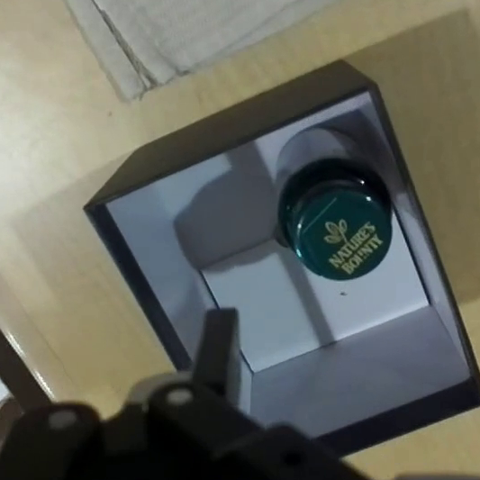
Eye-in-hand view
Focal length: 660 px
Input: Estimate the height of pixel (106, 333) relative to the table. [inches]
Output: 0
